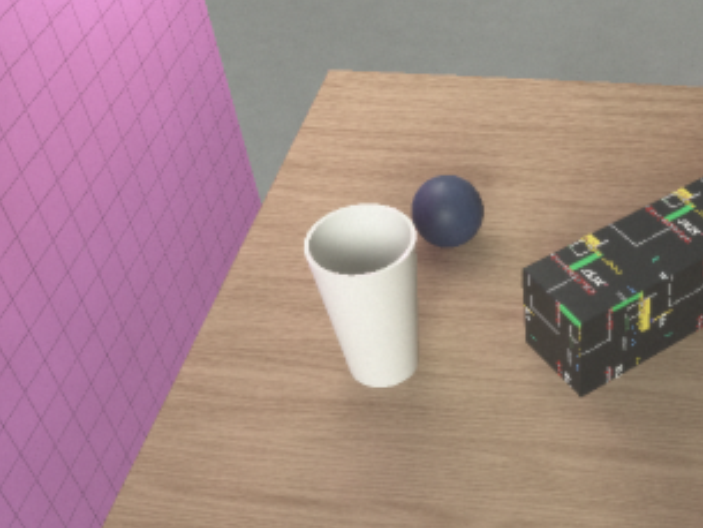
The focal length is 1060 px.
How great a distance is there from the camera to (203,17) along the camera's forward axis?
3.481ft

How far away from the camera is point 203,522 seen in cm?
68.6

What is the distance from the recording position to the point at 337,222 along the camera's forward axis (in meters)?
0.714

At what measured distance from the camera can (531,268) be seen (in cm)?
70.4

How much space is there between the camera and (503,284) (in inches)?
31.56

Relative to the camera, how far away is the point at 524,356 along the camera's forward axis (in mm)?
745
